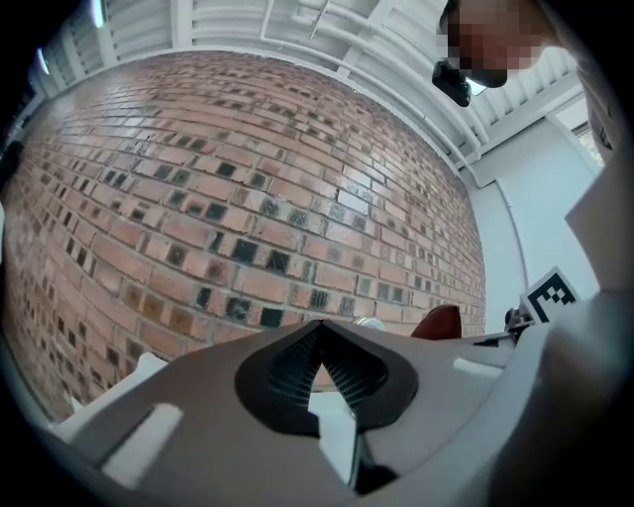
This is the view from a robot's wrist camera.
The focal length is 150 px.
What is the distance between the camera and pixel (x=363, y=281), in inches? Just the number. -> 15.8
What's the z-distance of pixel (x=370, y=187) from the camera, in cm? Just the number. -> 49.7
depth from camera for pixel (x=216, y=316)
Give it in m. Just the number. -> 0.258
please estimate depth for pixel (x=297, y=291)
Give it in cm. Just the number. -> 33.3
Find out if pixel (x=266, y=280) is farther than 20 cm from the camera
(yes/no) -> Yes
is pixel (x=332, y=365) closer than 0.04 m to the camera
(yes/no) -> No
